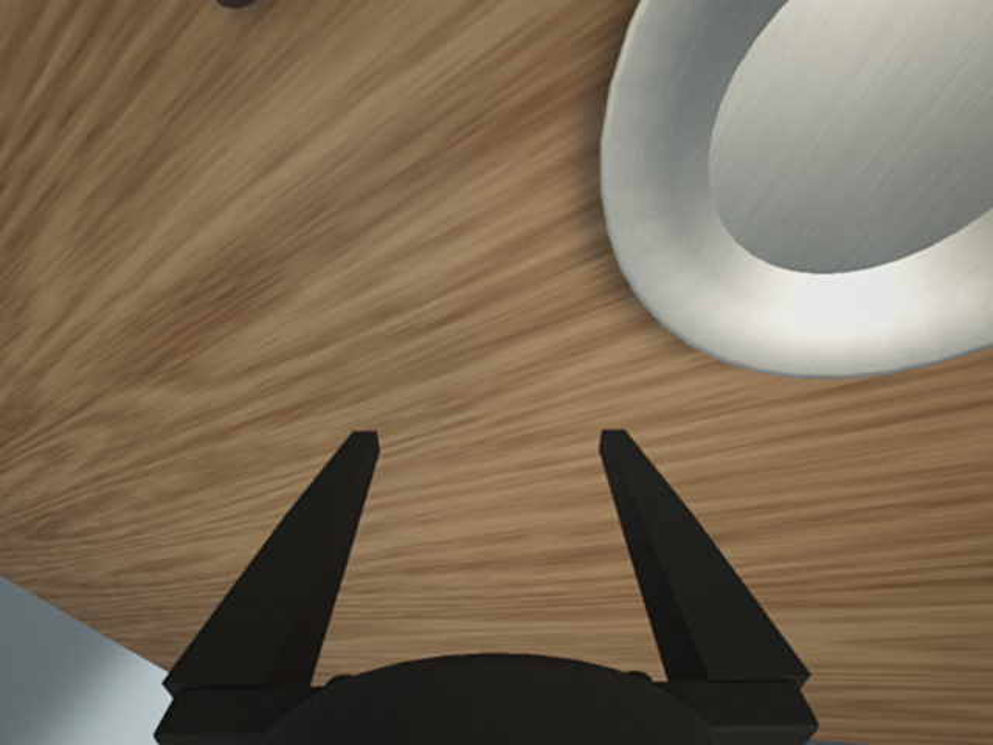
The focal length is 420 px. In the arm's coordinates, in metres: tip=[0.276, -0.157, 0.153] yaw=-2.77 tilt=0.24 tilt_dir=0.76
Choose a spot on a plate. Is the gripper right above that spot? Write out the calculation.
Plate: at (807, 180)
Spot straight below the gripper: (544, 270)
Error right in the image: about 0.104 m
Error up in the image: about 0.049 m
Image right, in the arm's axes = (cos(yaw), sin(yaw)) = (cos(-2.77), sin(-2.77)) = (-0.932, -0.363)
Image up, in the arm's axes = (-sin(yaw), cos(yaw)) = (0.363, -0.932)
Move = error right * image right + error up * image up = 0.104 * (-0.932, -0.363) + 0.049 * (0.363, -0.932) = (-0.079, -0.083) m
New position = tip + move = (0.276, -0.157) + (-0.079, -0.083) = (0.197, -0.240) m
Distance to move = sqrt((-0.079)^2 + (-0.083)^2) = 0.115 m
Lined up (within 0.02 m)? 0.115 >= 0.02, so no
